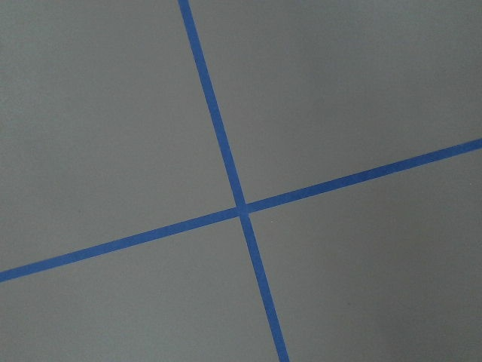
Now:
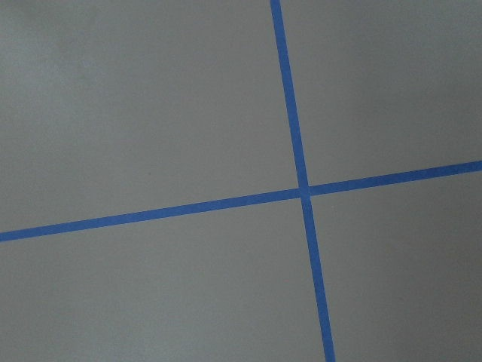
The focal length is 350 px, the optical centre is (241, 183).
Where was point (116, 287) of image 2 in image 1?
[58, 335]
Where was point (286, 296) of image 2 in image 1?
[236, 317]
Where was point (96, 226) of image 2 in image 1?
[28, 273]
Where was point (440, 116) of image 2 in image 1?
[364, 120]
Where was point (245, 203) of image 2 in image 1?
[183, 229]
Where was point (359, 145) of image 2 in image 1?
[290, 157]
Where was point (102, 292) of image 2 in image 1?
[43, 341]
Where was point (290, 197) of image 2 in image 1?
[228, 217]
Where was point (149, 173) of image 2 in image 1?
[79, 210]
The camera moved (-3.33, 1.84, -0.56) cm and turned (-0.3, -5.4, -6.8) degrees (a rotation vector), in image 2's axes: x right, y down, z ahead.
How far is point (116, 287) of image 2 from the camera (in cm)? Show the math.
In image 1: (58, 335)
Lens distortion: small
Corrected for the turn = (58, 335) rotated by (0.3, 5.4, 6.8) degrees = (83, 306)
Parallax in x = 83 - 116 = -33 px
Pixels from centre = 83 - 241 = -158 px
Depth = (focal length * move right - pixels from centre * move ahead) / parallax = (350 * (-3.33) - (-158) * (-0.56)) / (-33) = (-1165.5 - 88.48) / (-33) = -1253.98 / (-33) = 38.0 cm
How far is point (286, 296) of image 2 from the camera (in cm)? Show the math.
In image 1: (236, 317)
Lens distortion: small
Corrected for the turn = (236, 317) rotated by (0.3, 5.4, 6.8) degrees = (253, 315)
Parallax in x = 253 - 286 = -33 px
Pixels from centre = 253 - 241 = 12 px
Depth = (focal length * move right - pixels from centre * move ahead) / parallax = (350 * (-3.33) - 12 * (-0.56)) / (-33) = (-1165.5 - (-6.72)) / (-33) = -1158.78 / (-33) = 35.1 cm
